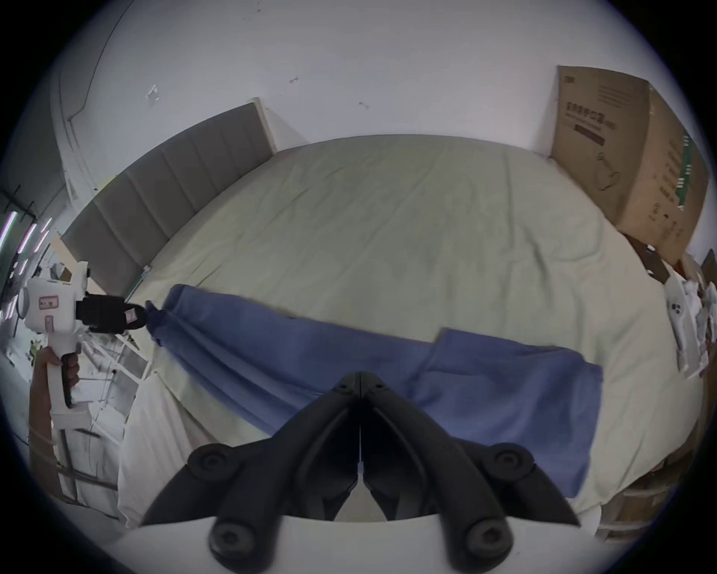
Operator: Check whether the distance from the camera to pixel x=376, y=283 is below 0.12 m.
Robot: no
Operator: I need the depth offset of pixel x=476, y=173 relative to pixel x=476, y=227, please. Use m. Just the number.
Robot: 0.137
Operator: Compute the depth of pixel x=515, y=286 in camera coordinates. Use m. Just the number.
Robot: 0.240
Operator: Camera-wise, pixel x=450, y=164 or pixel x=282, y=307, which is closer?
Robot: pixel x=282, y=307
Operator: How far from the camera would you say pixel x=207, y=209 is? Use m. Just the number.
Robot: 0.662
